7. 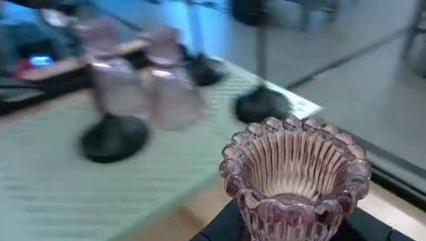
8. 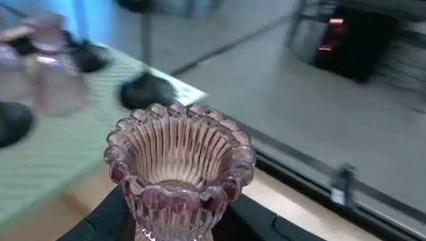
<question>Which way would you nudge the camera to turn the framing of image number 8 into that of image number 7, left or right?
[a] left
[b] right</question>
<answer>[a]</answer>
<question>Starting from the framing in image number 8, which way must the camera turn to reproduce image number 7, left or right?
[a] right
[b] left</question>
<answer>[b]</answer>
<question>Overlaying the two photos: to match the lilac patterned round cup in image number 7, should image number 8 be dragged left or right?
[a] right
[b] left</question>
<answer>[a]</answer>
